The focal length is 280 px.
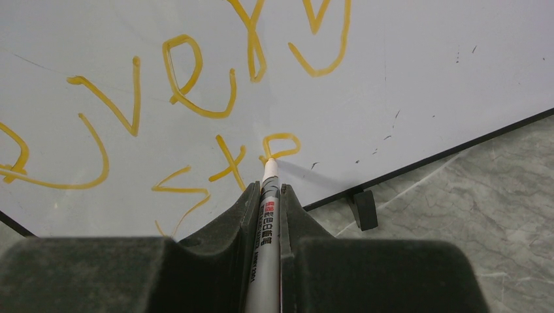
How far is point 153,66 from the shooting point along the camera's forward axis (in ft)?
0.484

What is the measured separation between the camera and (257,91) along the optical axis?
163 mm

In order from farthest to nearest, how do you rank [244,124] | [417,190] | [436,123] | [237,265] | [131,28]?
[417,190] → [436,123] → [244,124] → [131,28] → [237,265]

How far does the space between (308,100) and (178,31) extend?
79mm

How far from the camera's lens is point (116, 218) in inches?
7.73

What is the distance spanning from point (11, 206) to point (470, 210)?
31.8 centimetres

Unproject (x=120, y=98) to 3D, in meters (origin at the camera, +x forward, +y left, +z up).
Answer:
(0.154, 0.088, 0.031)

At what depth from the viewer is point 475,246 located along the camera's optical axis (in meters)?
0.208

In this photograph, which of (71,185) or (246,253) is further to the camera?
(71,185)

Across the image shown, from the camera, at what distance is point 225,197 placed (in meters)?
0.200

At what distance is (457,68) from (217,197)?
6.99 inches

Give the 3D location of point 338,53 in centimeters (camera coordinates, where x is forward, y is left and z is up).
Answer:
(15.8, -3.2, 5.7)

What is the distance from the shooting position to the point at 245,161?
7.38 inches

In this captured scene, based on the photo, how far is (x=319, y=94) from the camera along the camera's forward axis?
0.557 feet

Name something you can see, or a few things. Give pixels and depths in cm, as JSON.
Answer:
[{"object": "marker", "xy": [269, 208], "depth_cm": 12.4}]

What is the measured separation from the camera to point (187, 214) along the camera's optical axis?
0.668 feet

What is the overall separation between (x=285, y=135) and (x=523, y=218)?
0.188 m

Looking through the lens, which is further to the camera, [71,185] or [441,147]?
[441,147]
